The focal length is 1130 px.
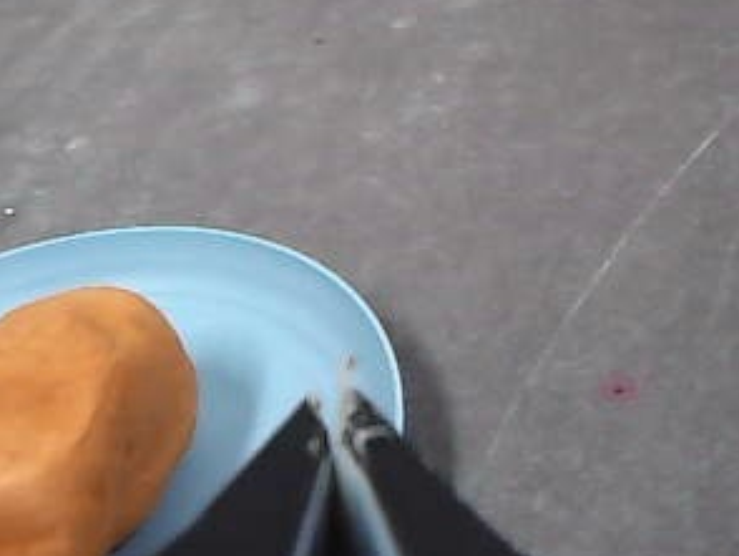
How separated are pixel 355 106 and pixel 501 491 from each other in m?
0.220

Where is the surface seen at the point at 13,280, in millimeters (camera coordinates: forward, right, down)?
(368, -116, 1)

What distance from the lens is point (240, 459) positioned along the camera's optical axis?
0.305 metres

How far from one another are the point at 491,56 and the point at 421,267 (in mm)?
149

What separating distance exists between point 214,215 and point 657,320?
0.168 meters

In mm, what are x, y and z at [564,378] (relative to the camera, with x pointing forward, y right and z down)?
(315, 53, 27)

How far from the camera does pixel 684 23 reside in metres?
0.471

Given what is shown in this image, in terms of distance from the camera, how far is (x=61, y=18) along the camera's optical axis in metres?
0.605

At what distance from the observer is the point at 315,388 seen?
1.050 ft

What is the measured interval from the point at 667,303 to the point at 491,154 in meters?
0.107

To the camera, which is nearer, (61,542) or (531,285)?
(61,542)

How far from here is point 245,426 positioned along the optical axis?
0.316 m

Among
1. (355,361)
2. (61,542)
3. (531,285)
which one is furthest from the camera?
(531,285)

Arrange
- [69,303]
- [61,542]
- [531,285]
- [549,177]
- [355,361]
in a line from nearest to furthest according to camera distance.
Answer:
[61,542], [69,303], [355,361], [531,285], [549,177]

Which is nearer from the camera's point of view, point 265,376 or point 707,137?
point 265,376

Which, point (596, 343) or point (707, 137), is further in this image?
point (707, 137)

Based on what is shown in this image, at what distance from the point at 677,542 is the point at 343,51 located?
305 mm

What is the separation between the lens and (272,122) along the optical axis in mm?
467

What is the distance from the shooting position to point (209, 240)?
1.171 feet

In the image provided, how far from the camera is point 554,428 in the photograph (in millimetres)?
301

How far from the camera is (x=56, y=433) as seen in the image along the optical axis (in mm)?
249

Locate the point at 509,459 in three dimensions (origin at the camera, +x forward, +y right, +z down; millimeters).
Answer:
(295, 36, 46)

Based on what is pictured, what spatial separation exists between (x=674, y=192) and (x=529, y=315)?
0.249 feet
